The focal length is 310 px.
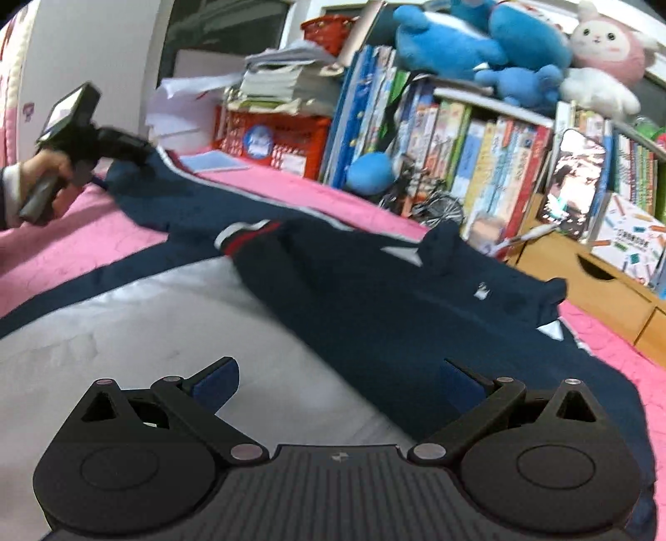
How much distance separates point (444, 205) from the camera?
1.576ft

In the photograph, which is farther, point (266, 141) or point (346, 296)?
point (266, 141)

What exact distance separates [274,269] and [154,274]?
103 mm

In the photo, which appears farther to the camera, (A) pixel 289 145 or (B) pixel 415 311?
(A) pixel 289 145

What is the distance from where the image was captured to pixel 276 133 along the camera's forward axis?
1.876 feet

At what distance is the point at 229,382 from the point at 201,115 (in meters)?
0.762

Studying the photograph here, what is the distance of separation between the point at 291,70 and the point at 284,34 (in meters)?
0.400

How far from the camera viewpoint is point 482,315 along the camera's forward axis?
9.43 inches

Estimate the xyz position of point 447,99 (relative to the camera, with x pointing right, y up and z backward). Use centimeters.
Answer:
(17.4, 30.6, -41.7)

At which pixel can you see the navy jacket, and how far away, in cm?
(416, 308), 23.2 cm

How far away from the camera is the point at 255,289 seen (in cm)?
22.5

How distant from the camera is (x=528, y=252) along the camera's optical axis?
1.259 feet

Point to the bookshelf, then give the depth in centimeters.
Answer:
[479,137], 42.3 centimeters

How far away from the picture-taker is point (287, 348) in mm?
185

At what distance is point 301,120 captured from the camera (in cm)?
51.9

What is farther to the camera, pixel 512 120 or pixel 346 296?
pixel 512 120

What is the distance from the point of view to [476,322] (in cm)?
22.9

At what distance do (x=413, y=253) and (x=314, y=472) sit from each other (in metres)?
0.306

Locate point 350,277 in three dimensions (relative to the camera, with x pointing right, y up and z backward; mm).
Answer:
(9, 9, -252)
